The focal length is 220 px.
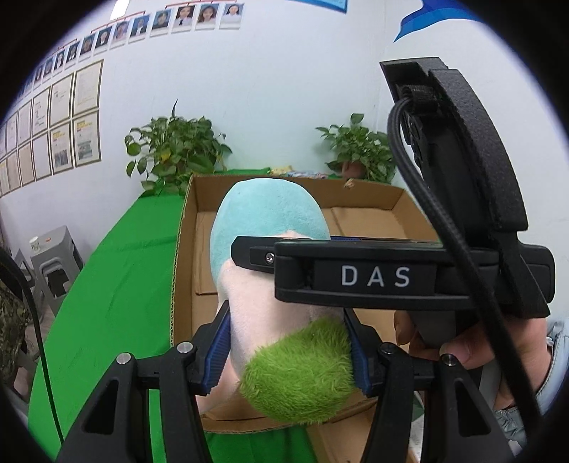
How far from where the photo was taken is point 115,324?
0.842 ft

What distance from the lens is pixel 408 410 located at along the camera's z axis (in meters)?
0.04

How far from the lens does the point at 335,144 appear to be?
3.819ft

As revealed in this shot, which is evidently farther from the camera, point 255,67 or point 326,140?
point 326,140

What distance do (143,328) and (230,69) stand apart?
4.016 feet

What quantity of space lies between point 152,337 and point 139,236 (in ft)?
1.09

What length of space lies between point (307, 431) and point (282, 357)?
193mm

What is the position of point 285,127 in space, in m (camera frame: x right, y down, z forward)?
(0.003, -0.659, 1.095)

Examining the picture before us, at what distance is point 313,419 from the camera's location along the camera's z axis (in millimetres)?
77

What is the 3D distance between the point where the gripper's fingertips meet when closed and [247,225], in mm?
52

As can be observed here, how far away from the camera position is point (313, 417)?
0.250 ft

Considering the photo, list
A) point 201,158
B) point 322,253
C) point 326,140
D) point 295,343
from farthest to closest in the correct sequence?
point 326,140, point 201,158, point 295,343, point 322,253

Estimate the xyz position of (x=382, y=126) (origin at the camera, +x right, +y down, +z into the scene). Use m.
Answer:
(0.614, -0.748, 1.126)

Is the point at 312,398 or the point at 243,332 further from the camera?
the point at 243,332

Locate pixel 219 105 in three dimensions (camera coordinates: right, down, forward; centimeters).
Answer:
(-35.4, -75.9, 96.9)

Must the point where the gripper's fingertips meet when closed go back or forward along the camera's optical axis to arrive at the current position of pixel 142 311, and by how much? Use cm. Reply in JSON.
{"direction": "forward", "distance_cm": 16.4}

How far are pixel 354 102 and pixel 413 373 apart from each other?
1.38 m

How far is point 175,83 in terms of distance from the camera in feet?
2.76

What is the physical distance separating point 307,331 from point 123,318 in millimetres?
339

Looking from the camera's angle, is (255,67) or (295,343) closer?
(295,343)

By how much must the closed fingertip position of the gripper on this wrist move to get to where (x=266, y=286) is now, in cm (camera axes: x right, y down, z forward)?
(-0.9, -1.5, -2.5)

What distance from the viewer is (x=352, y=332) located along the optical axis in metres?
0.09

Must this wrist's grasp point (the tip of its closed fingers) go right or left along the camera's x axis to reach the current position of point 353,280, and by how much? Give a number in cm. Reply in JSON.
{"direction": "right", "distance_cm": 2.1}

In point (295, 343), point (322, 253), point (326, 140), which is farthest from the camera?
point (326, 140)

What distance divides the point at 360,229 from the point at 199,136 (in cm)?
82.4

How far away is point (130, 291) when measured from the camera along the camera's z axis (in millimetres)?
323

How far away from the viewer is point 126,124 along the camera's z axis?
2.914 ft
